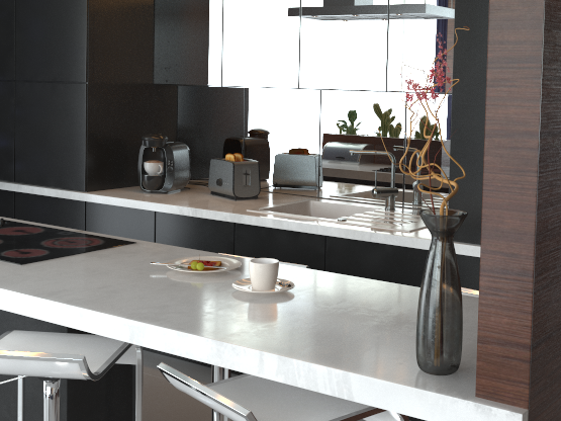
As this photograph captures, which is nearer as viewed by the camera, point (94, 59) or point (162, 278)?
point (162, 278)

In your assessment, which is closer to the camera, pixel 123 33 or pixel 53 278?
pixel 53 278

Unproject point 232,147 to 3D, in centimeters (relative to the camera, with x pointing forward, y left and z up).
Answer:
(492, 26, 35)

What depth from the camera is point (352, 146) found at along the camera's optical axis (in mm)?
4454

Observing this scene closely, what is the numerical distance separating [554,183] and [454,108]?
5.54 ft

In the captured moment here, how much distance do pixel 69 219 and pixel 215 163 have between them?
2.78ft

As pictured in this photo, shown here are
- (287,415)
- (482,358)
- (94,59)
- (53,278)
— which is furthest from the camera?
(94,59)

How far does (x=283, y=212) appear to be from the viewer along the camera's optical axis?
430cm

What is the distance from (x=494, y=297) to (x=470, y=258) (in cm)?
171

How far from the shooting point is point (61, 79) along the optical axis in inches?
185

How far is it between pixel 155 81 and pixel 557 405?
3527mm

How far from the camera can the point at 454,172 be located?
340 cm

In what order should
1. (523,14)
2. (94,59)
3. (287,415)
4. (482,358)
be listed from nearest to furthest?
(523,14)
(482,358)
(287,415)
(94,59)

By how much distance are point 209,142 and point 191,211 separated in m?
0.90

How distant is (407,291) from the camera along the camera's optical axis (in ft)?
8.59

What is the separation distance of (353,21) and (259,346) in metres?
2.42

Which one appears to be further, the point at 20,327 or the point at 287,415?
the point at 20,327

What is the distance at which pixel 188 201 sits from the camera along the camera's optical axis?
439cm

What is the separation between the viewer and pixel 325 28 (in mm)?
4241

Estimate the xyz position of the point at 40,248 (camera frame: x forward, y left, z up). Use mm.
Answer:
(3161, 829, -127)

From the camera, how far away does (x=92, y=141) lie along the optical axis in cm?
466

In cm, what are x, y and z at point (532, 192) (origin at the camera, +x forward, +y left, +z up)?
(165, -47, 3)

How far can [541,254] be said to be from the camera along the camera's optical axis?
5.57ft
